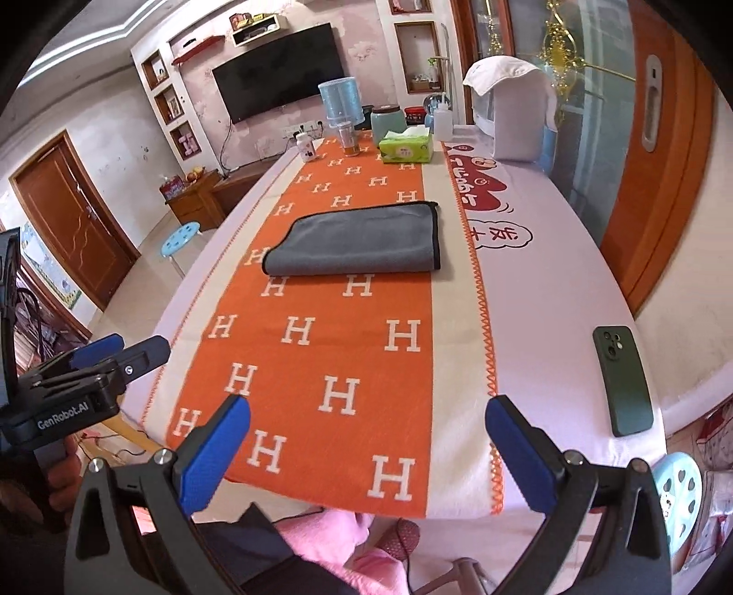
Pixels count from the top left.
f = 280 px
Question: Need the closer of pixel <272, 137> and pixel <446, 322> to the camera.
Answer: pixel <446, 322>

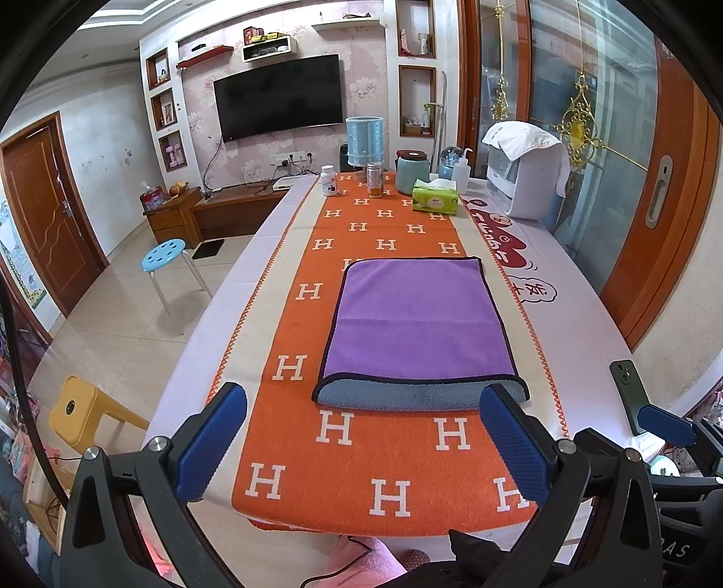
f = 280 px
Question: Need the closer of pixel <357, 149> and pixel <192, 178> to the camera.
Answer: pixel <357, 149>

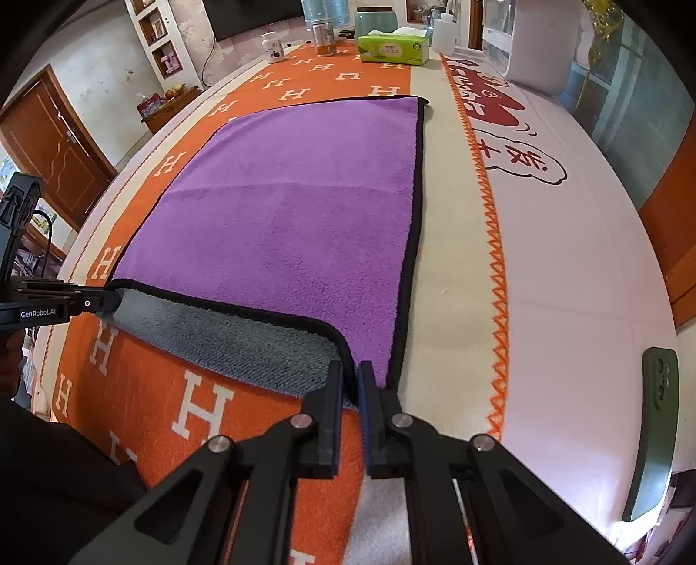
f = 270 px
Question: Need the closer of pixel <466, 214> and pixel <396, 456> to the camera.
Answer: pixel <396, 456>

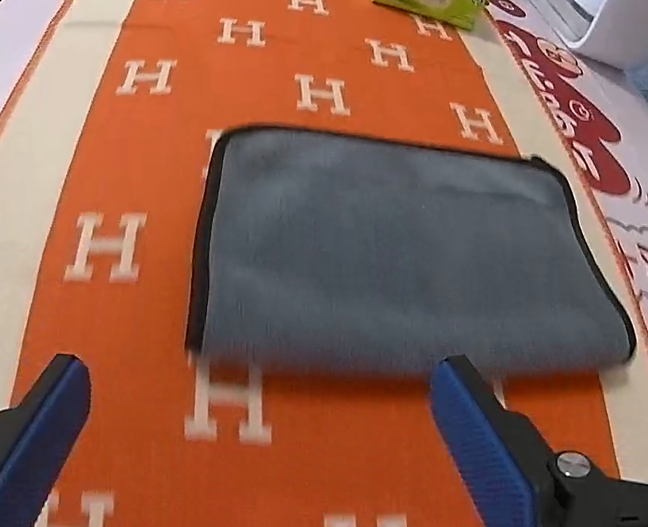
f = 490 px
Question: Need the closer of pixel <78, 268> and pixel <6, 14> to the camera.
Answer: pixel <78, 268>

